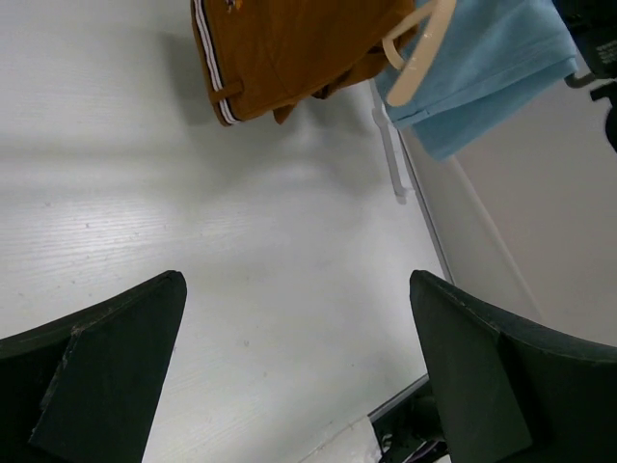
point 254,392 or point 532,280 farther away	Point 532,280
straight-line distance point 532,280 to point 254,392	59.1 centimetres
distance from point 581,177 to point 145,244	70.7 centimetres
